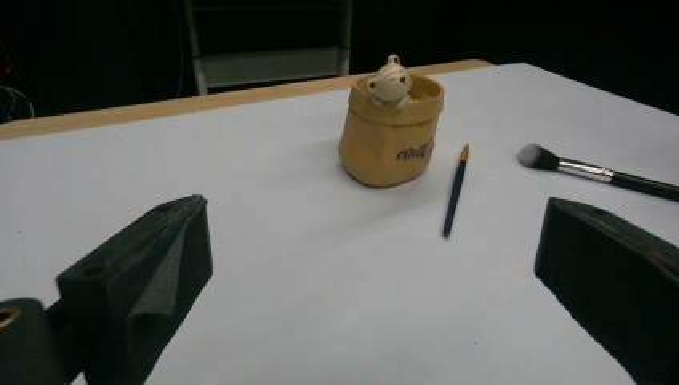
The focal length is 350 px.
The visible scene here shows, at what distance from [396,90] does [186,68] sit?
61.36 inches

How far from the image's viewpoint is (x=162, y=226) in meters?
0.072

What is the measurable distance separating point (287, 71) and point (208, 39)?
0.396m

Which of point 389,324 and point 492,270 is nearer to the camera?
point 389,324

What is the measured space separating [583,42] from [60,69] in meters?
1.866

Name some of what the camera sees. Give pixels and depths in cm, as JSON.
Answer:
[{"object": "small tan pot", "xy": [389, 133], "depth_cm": 27.2}, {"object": "thin paintbrush", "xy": [455, 190], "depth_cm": 30.0}, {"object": "black makeup brush", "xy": [601, 172], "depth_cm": 32.6}]

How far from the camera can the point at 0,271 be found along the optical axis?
20.8 cm

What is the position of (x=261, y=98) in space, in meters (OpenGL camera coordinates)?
(-0.109, 0.132, -0.485)

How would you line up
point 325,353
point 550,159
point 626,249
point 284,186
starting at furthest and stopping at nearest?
point 550,159 → point 284,186 → point 325,353 → point 626,249

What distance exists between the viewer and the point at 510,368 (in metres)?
0.181

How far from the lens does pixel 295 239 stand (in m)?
0.246

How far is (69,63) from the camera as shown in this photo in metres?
1.337

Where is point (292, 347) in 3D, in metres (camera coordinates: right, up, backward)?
(-0.025, -0.081, -0.182)

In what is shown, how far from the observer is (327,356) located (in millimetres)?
179

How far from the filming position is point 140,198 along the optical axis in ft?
0.894

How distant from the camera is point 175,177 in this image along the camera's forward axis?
298 millimetres

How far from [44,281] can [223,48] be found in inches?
62.13

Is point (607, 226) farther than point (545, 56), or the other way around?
point (545, 56)
